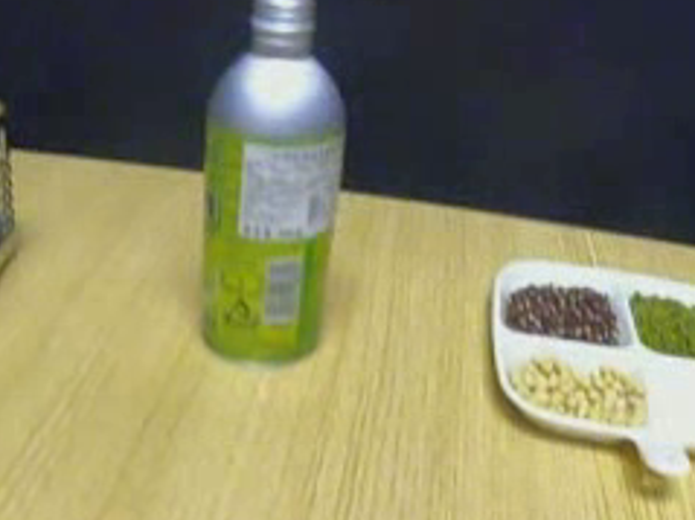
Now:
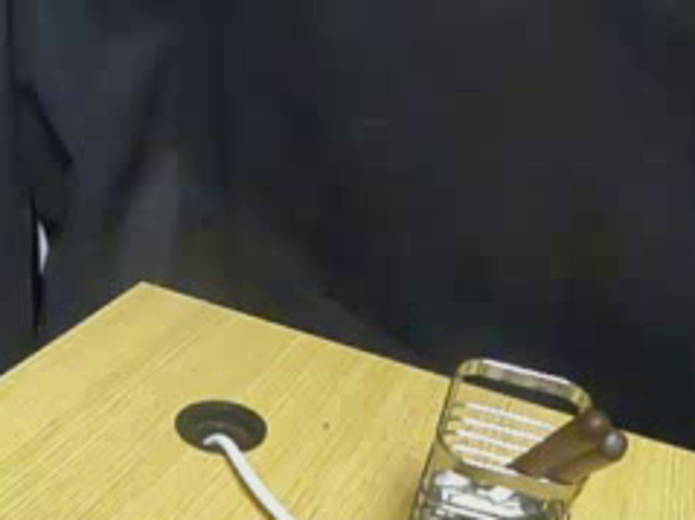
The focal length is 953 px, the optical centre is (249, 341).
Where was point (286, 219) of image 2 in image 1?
out of view
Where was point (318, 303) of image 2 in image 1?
out of view
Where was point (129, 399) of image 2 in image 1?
out of view
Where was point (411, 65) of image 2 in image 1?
out of view
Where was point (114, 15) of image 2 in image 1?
out of view
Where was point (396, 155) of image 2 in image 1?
out of view
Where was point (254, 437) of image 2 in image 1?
out of view
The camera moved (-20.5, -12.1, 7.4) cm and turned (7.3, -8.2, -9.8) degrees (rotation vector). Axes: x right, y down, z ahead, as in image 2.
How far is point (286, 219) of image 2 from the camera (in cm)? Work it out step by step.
Same point in image 1: out of view, so can't triangulate
Depth ≈ 81.3 cm
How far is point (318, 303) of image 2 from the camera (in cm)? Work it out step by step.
Same point in image 1: out of view, so can't triangulate
Depth ≈ 83.0 cm
